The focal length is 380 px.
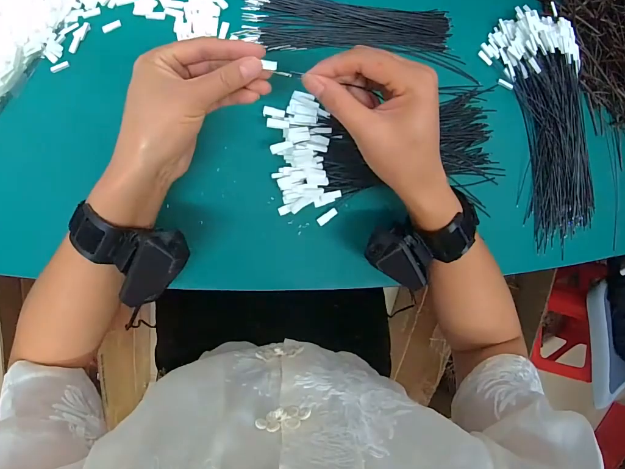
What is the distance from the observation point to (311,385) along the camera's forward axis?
11.86 inches

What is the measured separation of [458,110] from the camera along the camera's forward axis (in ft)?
1.205

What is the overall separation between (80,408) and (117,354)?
21.55 inches

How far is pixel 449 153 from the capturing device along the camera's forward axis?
0.365 m

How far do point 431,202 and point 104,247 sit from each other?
0.236 metres

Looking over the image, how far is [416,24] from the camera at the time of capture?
13.82 inches

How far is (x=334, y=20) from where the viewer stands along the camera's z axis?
331 mm

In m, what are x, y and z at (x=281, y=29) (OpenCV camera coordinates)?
(-0.021, -0.195, 0.322)

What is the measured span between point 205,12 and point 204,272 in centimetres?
25.1

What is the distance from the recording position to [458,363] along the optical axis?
354 mm

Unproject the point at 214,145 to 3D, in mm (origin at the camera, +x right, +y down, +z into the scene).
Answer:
(-85, -79, 316)

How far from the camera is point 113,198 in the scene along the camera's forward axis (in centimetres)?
22.5

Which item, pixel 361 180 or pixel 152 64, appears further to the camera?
pixel 361 180

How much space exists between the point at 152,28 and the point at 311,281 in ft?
0.946

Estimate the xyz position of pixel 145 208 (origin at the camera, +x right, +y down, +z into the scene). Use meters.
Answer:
(-0.118, -0.018, 0.247)

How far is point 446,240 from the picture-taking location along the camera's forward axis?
0.290m

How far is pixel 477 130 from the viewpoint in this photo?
1.222 ft

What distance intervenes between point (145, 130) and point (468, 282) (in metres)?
0.279

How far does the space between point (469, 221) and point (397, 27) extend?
212 mm
